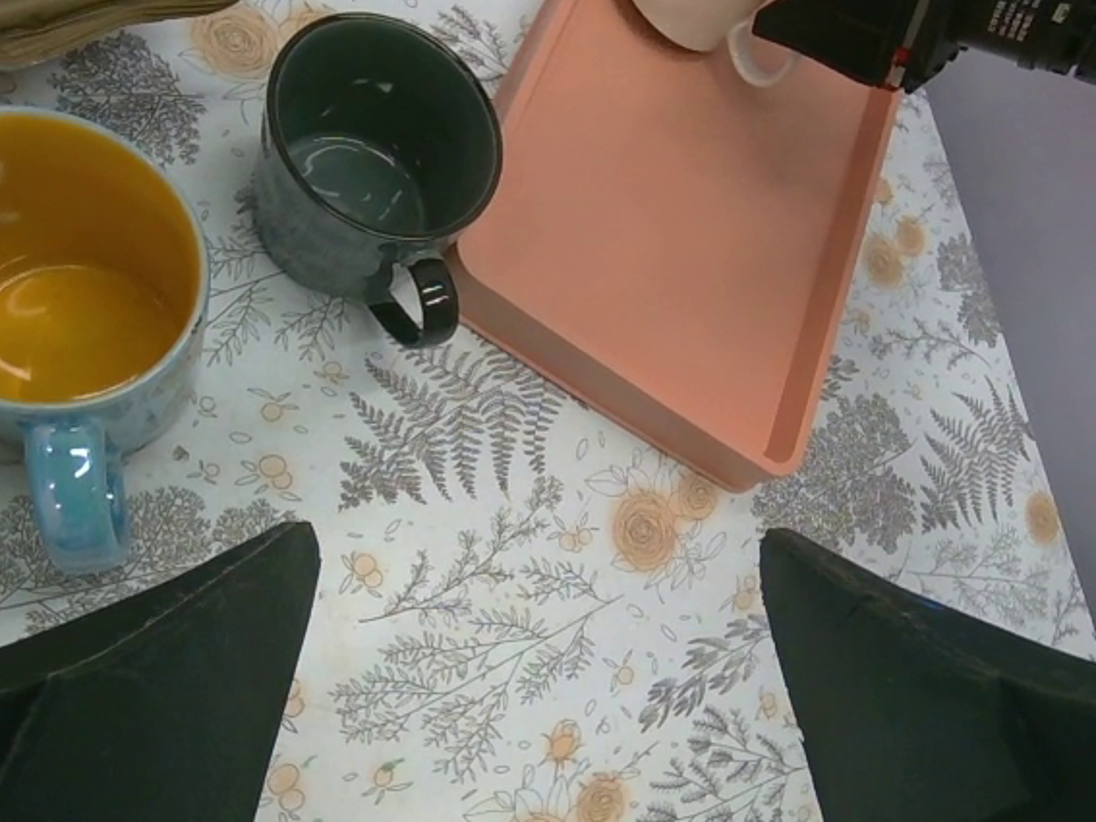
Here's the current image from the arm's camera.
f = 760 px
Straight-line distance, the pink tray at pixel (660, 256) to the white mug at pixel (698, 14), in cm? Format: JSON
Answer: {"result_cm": 14.0}
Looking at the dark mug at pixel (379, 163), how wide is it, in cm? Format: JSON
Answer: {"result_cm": 8.4}
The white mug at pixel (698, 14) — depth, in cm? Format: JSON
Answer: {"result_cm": 42.5}
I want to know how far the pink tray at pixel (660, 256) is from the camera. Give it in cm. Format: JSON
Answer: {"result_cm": 42.4}
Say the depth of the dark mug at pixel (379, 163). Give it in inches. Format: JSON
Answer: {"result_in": 14.2}
